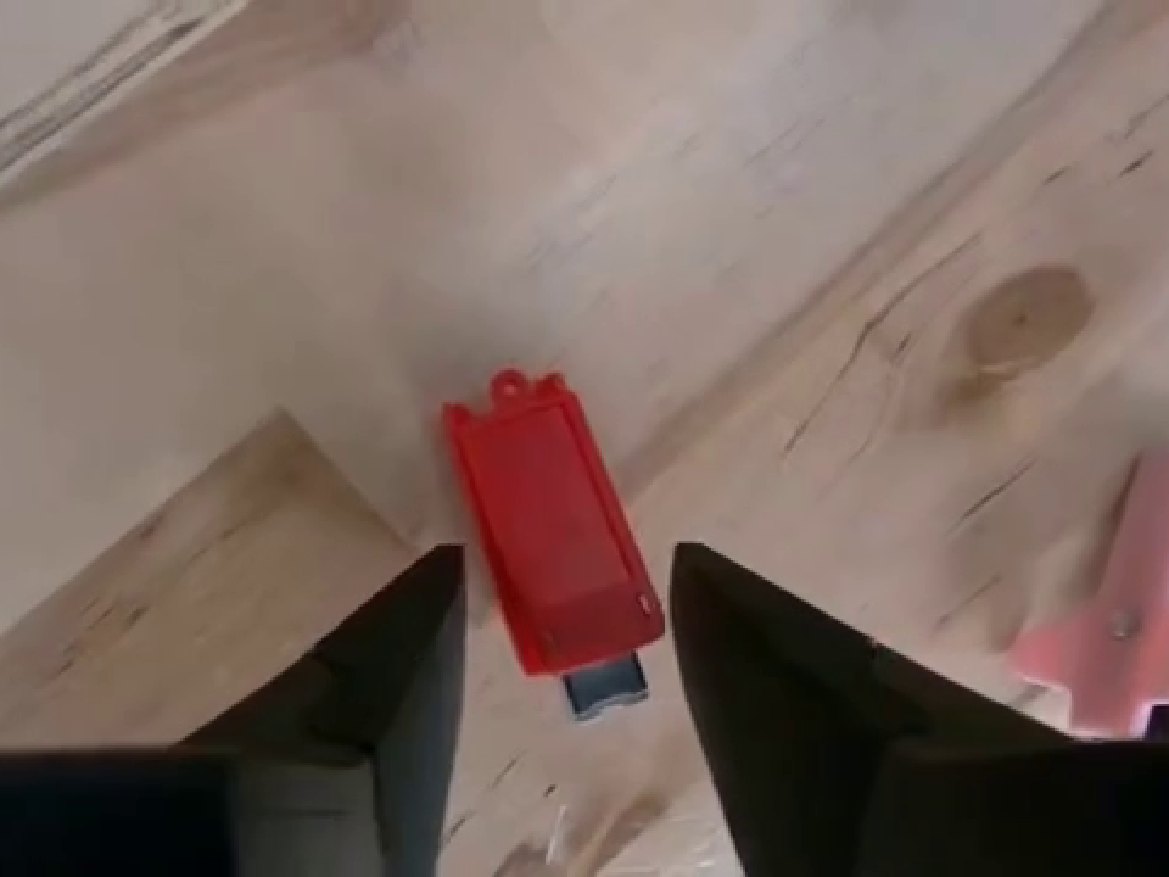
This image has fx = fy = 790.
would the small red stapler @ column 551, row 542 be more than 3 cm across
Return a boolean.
false
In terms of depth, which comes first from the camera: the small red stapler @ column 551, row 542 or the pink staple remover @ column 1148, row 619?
Between the pink staple remover @ column 1148, row 619 and the small red stapler @ column 551, row 542, the nearer to the camera turns out to be the small red stapler.
